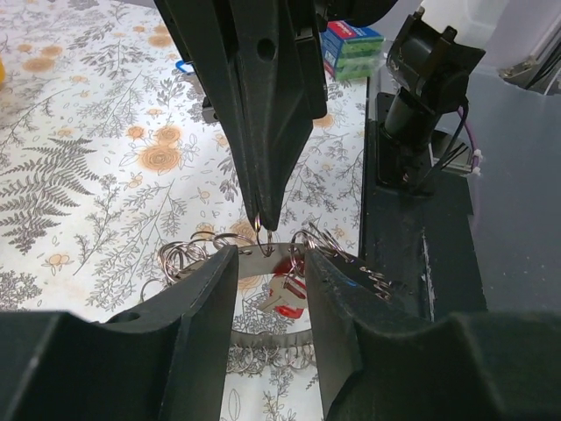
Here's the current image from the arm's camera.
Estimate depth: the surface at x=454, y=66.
34.9 cm
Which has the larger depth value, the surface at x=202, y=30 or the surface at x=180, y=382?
the surface at x=202, y=30
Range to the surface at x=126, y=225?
33.2 cm
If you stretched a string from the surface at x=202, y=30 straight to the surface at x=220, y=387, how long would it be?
14.3 cm
